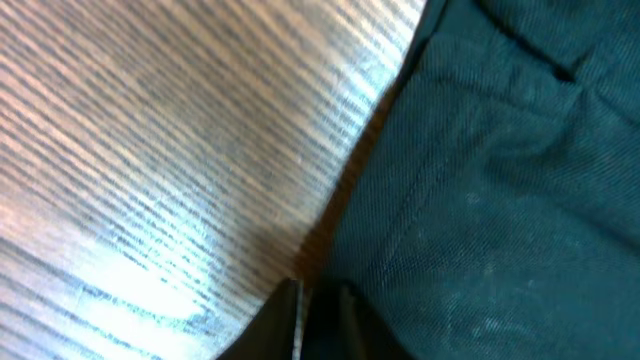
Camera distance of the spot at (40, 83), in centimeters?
I'd say 8.4 cm.
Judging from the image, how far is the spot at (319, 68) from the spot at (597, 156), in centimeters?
About 8.7 cm, straight-line.
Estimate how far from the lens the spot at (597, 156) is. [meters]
It's 0.097 m away.
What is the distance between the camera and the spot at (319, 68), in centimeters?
It's about 8.9 cm away.
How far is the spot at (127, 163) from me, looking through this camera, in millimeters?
Roughly 90 mm.
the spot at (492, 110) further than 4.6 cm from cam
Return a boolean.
true
